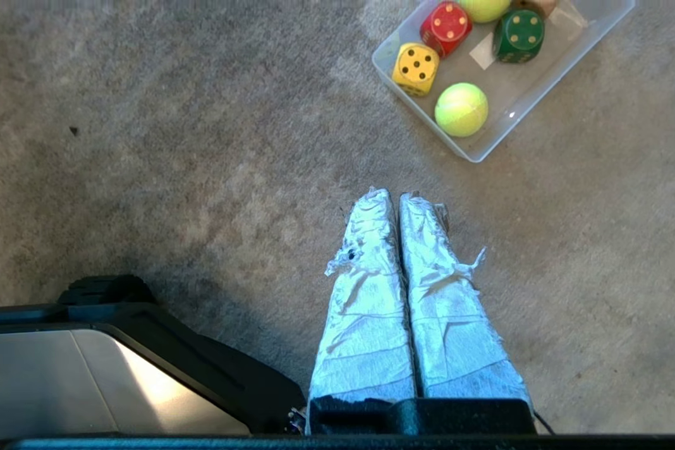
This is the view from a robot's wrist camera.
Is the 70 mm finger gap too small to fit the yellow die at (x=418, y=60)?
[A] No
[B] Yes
[A]
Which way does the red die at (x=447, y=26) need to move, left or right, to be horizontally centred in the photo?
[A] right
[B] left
[B]
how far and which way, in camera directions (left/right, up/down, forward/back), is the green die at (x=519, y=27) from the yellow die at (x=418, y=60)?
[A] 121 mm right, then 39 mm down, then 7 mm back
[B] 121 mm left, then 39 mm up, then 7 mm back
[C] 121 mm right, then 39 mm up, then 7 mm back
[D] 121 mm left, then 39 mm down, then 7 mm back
[C]
